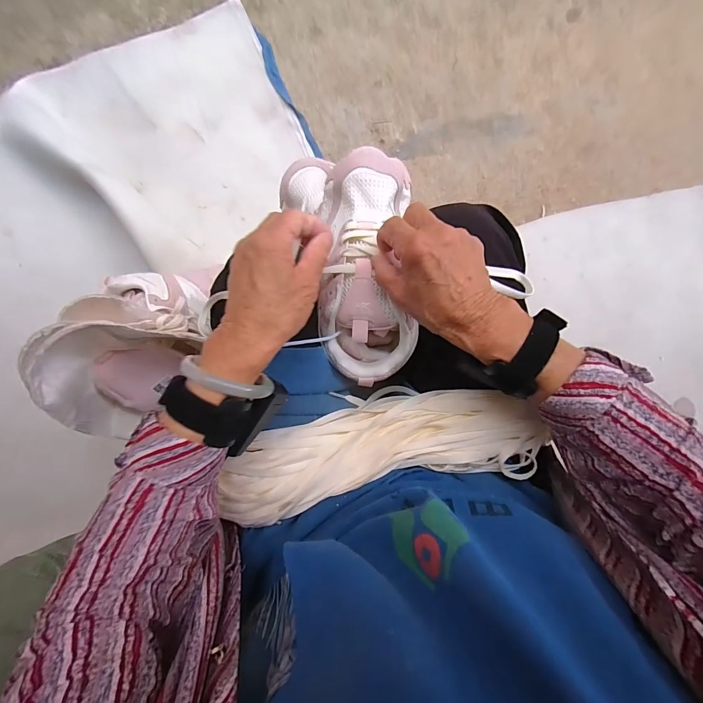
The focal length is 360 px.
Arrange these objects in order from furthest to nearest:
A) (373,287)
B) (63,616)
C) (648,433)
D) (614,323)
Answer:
(614,323) → (373,287) → (648,433) → (63,616)

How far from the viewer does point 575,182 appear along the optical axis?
2.627 feet

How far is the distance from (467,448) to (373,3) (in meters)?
1.020

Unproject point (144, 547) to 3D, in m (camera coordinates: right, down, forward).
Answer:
(-0.129, 0.122, 0.224)

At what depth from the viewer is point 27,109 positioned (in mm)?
797

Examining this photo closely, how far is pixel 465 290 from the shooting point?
0.898ft

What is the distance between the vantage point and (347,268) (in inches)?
13.54

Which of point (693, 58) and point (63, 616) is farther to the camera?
point (693, 58)

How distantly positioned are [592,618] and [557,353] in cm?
15.7

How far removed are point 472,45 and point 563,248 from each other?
510 mm

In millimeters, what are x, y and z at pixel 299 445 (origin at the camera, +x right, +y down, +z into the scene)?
(-51, 93, 356)

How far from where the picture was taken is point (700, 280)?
76.7 cm

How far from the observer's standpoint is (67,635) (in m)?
0.198

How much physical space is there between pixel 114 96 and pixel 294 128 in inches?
17.01

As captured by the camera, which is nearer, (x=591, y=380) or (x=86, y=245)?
(x=591, y=380)

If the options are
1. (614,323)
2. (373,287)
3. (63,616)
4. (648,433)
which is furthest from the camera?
(614,323)

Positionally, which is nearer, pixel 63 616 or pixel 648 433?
pixel 63 616

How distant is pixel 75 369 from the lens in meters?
0.323

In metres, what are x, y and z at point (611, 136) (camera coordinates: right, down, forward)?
(0.577, -0.477, 0.799)

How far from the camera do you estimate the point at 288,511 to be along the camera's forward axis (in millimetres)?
340

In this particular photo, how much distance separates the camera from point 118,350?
343mm

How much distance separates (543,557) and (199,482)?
0.748ft

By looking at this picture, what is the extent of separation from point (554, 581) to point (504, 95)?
963 millimetres
